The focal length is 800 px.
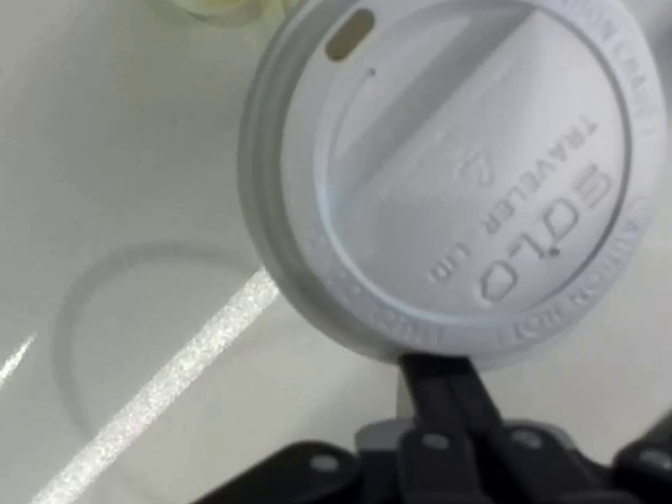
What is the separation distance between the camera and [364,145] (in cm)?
15.0

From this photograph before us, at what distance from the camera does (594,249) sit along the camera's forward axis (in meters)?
0.16

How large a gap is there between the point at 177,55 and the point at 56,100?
0.04m

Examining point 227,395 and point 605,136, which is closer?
point 605,136

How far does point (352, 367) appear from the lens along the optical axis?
297mm

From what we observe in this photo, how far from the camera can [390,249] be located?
0.15m

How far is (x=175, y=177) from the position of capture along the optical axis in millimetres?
272

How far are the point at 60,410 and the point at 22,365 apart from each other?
0.02m

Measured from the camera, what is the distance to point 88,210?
269 mm

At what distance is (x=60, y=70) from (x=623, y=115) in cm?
18.0

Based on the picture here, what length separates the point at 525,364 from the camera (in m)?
0.31

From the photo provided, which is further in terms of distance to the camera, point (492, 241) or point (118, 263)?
point (118, 263)

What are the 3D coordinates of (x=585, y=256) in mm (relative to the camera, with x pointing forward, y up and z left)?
(159, -1, -49)

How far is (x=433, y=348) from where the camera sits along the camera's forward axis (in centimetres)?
15.8

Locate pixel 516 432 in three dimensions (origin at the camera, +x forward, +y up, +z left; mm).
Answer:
(131, -30, -30)

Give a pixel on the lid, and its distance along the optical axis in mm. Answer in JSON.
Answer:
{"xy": [481, 147], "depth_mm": 152}

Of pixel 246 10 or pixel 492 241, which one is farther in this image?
pixel 246 10

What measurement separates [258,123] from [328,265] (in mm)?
30
